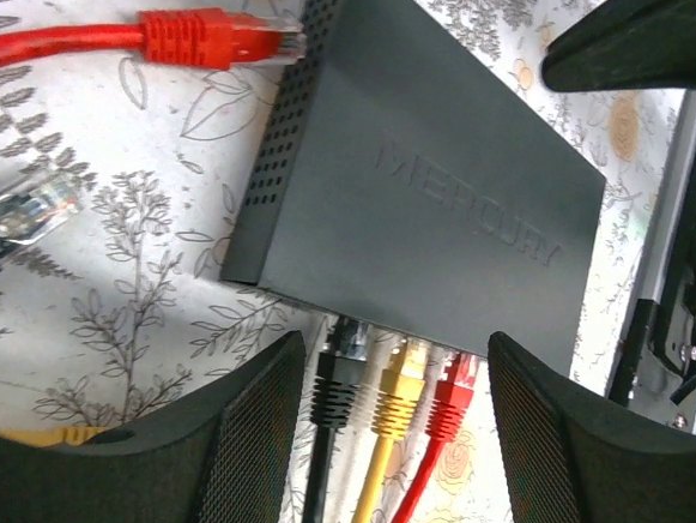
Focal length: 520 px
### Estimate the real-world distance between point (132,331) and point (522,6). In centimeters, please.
Straight line: 21.5 cm.

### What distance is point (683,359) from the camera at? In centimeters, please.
Roughly 34.0 cm from the viewpoint.

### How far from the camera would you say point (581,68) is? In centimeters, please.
The camera is 10.6 cm from point (581,68).

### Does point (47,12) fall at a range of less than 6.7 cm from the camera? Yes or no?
no

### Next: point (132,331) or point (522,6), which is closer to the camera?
Looks like point (132,331).

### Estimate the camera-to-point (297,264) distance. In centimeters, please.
Roughly 13.7 cm from the viewpoint.

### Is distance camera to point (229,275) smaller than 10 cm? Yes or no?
no

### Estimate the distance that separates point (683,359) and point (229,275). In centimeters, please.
That's roughly 34.0 cm.

